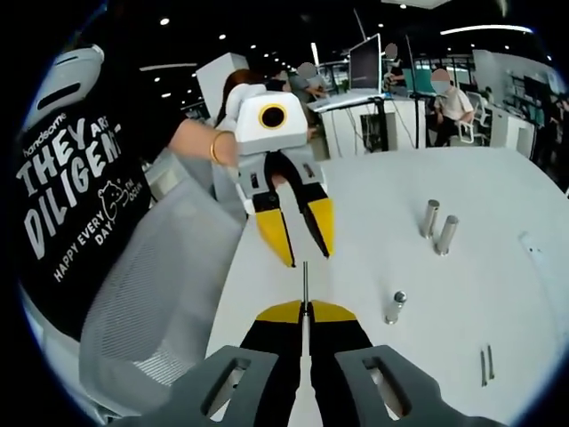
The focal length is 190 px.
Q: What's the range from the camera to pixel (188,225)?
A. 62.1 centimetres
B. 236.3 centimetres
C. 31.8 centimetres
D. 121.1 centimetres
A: C
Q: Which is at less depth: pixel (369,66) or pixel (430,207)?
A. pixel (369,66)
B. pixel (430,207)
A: B
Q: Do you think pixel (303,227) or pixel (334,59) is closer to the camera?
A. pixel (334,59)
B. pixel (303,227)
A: B
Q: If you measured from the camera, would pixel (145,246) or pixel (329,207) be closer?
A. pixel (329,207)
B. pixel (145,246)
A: A
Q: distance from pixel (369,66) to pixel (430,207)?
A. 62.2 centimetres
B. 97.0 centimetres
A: A
